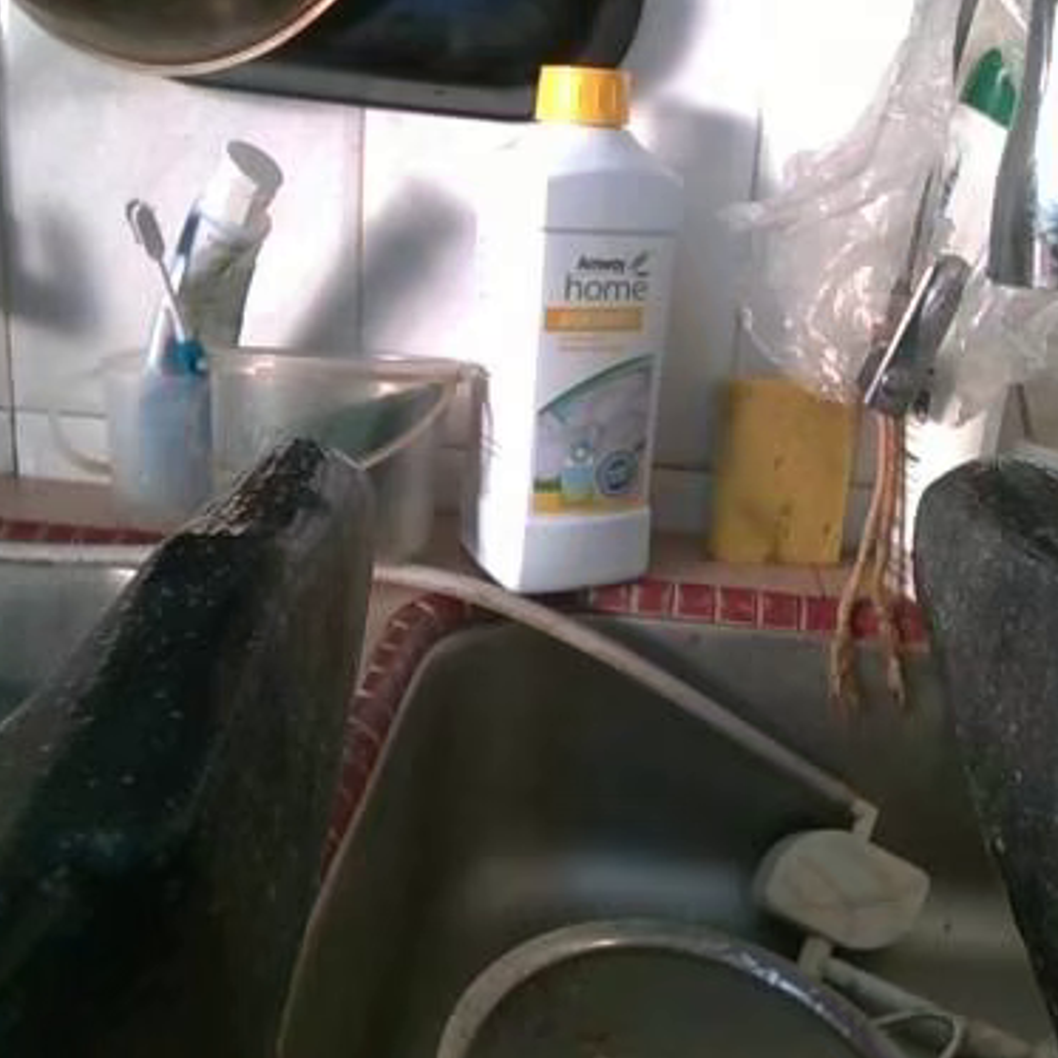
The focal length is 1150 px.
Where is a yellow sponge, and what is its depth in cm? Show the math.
Location: (784, 441)
Opposite edges: (715, 466), (848, 479)
Apparent span = √((848 − 715)² + (479 − 466)²) = 134 px
True span ≈ 6.4 cm
Depth = focal length × true span / apparent span = 1150 × 6.4 / 134 = 54.9 cm
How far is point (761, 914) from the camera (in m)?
0.524
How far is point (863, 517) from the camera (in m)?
0.573
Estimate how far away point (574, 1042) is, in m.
0.425
